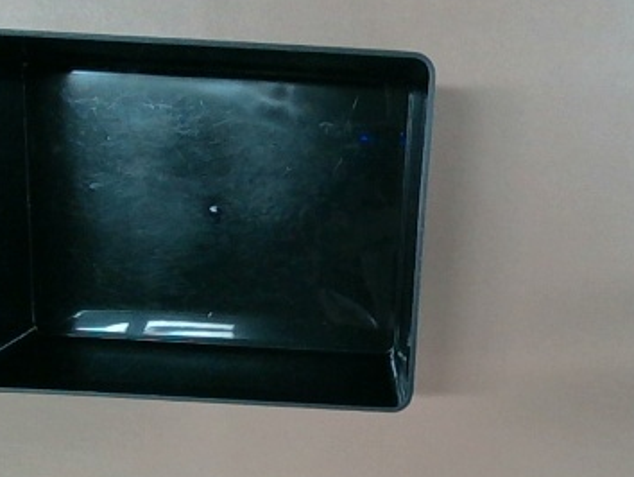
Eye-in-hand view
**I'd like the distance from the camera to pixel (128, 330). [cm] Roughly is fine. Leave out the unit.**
58

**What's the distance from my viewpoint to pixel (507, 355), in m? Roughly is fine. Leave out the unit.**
0.56

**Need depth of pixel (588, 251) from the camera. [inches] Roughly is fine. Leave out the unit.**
21

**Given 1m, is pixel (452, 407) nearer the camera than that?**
yes

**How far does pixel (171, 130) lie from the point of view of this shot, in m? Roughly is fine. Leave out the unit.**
0.55

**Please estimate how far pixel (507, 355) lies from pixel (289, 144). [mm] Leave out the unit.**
248

